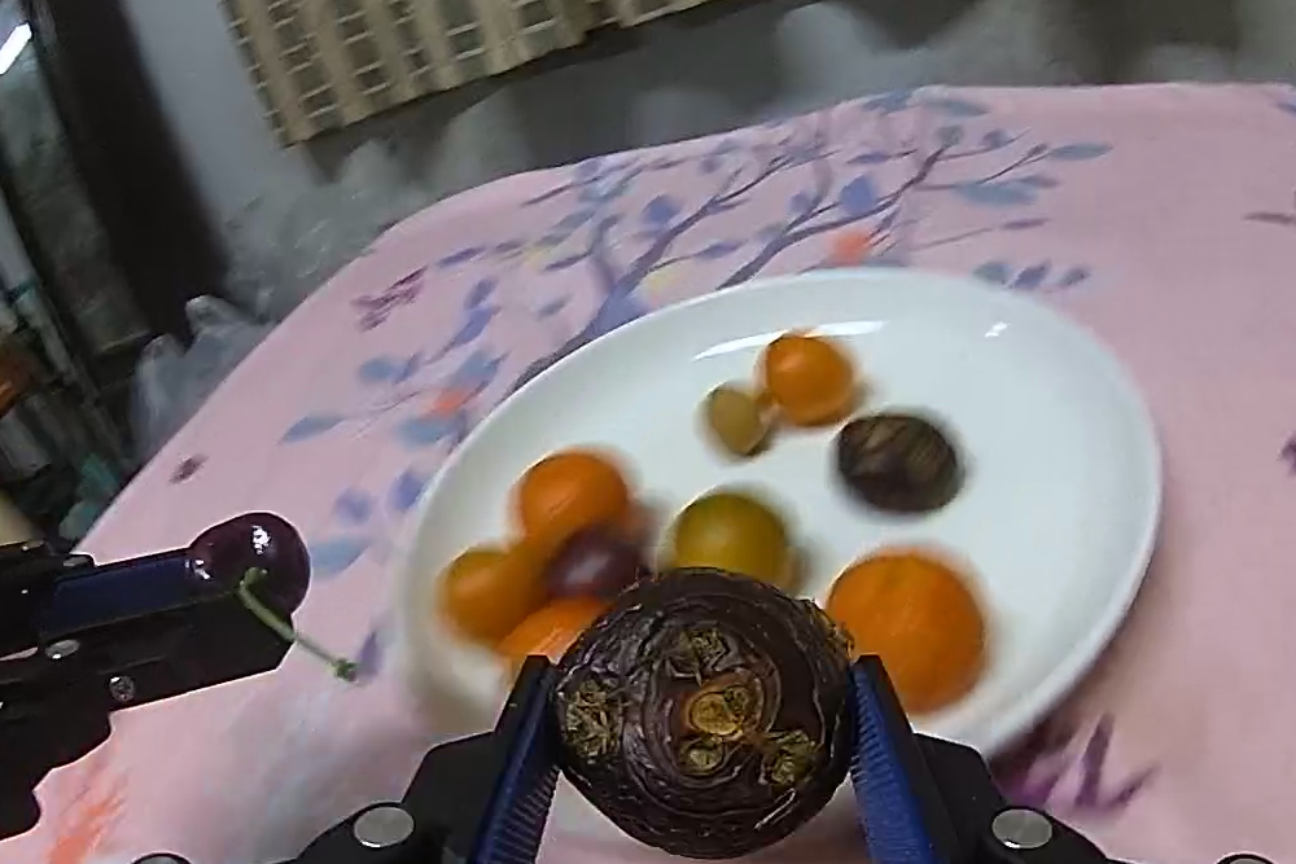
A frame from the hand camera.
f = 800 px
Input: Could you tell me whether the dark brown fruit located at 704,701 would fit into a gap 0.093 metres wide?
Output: Yes
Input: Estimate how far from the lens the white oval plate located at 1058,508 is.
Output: It's 22.8 centimetres away.
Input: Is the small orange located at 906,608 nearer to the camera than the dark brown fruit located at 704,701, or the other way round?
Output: Should be the dark brown fruit.
